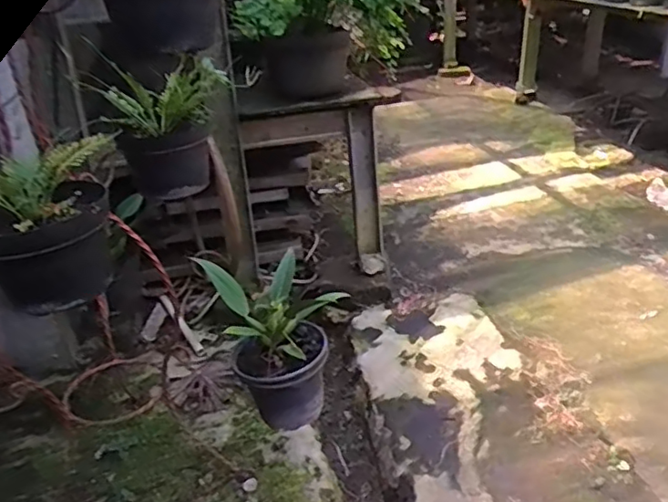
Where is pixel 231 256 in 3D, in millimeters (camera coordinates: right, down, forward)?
(-286, 14, 1704)

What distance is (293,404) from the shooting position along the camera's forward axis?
3.345 ft

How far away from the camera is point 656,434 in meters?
1.20

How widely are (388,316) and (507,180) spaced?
105.7 cm

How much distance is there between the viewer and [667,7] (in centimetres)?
229.1

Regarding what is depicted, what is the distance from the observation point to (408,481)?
47.03 inches

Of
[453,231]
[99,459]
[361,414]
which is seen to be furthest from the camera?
[453,231]

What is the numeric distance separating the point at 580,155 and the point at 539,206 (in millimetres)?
603

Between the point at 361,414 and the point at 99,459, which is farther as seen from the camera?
the point at 361,414

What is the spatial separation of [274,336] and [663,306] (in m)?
1.11

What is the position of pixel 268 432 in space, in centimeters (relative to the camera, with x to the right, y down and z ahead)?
(-14.0, 38.7, 131.1)

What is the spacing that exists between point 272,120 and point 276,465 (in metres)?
0.82

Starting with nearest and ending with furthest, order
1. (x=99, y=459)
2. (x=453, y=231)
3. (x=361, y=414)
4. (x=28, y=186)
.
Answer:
(x=28, y=186), (x=99, y=459), (x=361, y=414), (x=453, y=231)

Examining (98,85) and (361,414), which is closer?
(98,85)

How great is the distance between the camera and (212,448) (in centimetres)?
127.4

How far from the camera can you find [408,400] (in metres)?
1.36

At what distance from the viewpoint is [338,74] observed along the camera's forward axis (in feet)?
5.53

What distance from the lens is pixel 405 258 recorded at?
6.644 ft

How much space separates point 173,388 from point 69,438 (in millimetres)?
254

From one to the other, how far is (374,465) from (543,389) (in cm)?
40.8

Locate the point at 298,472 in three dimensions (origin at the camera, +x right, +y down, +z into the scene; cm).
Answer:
(-7.0, 43.6, 121.0)

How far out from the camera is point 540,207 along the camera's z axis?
7.246ft

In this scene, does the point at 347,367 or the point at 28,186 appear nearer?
the point at 28,186
